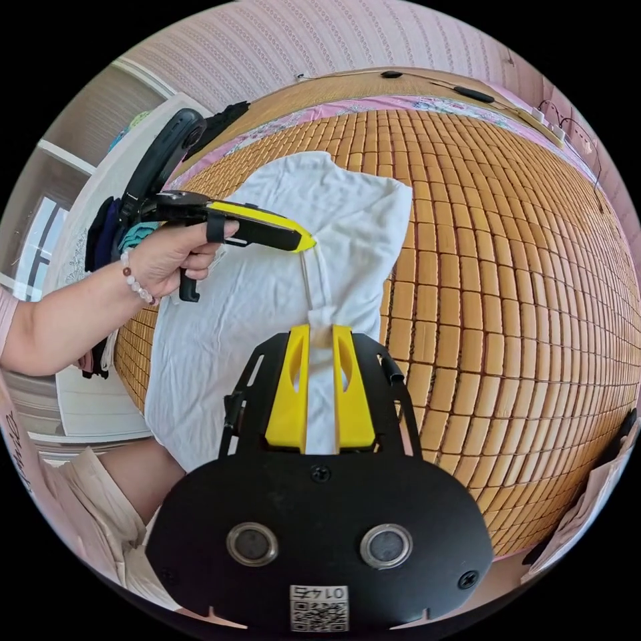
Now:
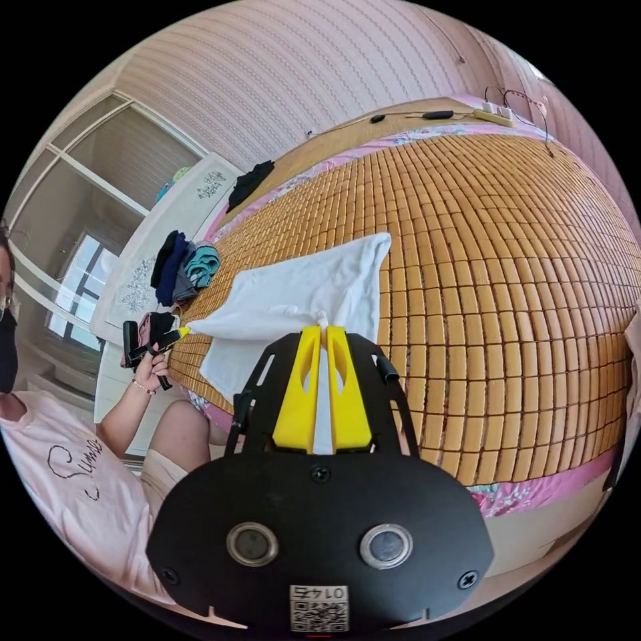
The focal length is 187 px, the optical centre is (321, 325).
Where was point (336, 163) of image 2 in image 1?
[325, 114]
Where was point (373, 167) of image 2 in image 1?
[381, 130]
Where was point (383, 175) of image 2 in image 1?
[396, 148]
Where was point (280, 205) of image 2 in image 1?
[238, 161]
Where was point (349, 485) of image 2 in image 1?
on the gripper
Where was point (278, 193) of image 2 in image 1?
[240, 144]
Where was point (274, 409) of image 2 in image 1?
on the gripper
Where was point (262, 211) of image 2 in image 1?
[215, 167]
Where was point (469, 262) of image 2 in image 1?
[502, 374]
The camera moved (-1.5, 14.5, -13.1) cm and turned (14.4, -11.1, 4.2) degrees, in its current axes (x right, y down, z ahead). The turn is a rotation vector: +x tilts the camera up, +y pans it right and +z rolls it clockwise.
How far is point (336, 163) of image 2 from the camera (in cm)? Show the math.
In image 1: (325, 114)
Lens distortion: too large to triangulate
Depth by eye ≈ 55.3 cm
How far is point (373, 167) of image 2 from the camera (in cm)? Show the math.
In image 1: (381, 130)
Lens distortion: too large to triangulate
Depth by eye ≈ 41.6 cm
